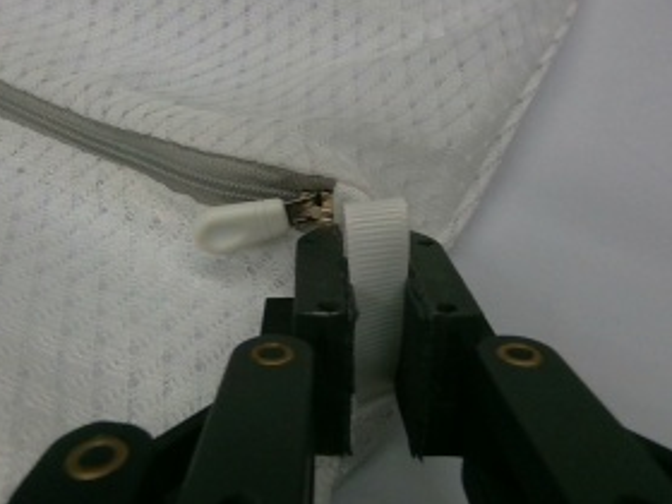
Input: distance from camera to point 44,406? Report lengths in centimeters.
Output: Looks like 8.8 centimeters.
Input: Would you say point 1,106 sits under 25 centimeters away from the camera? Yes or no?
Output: yes
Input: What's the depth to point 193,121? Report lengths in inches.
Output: Depth: 4.5 inches.
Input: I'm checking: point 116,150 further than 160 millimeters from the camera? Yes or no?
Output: no
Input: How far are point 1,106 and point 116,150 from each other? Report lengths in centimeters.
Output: Estimated: 3.4 centimeters.
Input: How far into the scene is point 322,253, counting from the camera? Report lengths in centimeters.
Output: About 8.8 centimeters.
